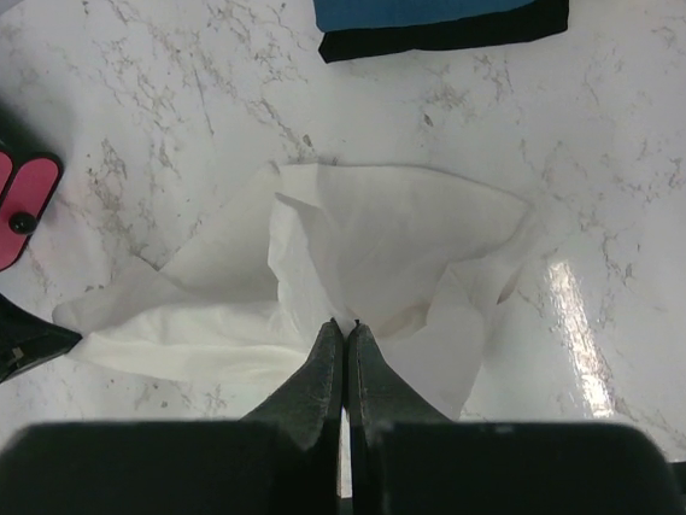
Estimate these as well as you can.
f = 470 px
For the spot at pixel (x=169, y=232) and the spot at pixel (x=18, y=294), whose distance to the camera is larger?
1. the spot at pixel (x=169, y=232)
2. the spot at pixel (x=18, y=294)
2
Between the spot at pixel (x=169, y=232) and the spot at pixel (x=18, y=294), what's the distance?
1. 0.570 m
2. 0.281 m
2
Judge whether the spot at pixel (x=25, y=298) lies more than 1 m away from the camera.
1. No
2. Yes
1
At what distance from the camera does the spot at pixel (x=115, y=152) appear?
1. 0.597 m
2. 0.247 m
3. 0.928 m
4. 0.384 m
1
